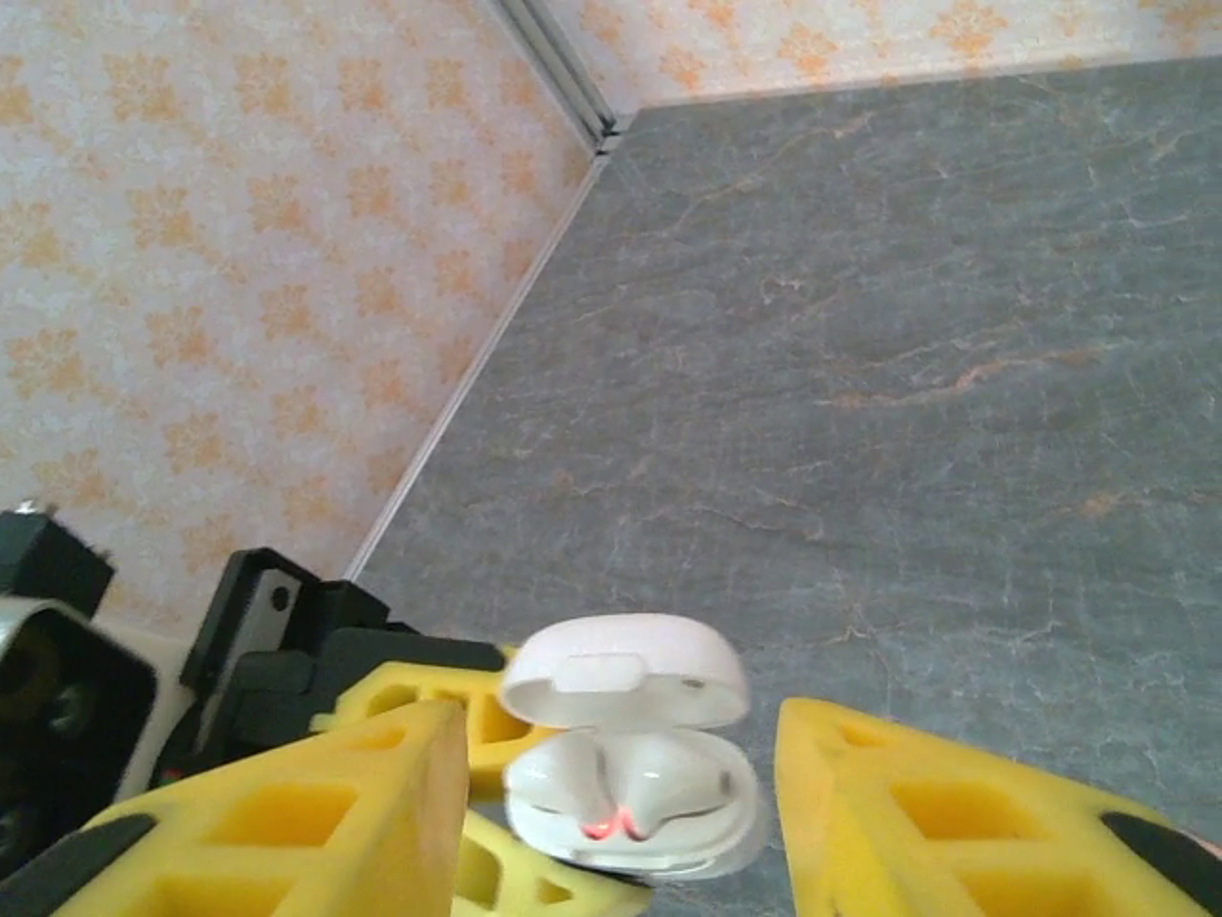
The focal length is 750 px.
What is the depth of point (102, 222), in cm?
56.6
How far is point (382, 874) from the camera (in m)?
0.064
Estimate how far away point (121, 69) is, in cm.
55.4
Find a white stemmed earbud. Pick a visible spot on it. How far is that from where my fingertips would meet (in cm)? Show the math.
Where the fingertips would meet: pixel (621, 733), depth ≈ 9.3 cm
White stemmed earbud: pixel (663, 782), depth ≈ 12.3 cm
Forward = object depth - fingertip depth = 12.3 - 9.3 = 3.0 cm
Right of the fingertips ≈ 0.7 cm
Down from the fingertips ≈ 1.9 cm
Straight-line distance = √(forward² + right² + down²) = √(3.0² + 0.7² + 1.9²) = 3.6 cm
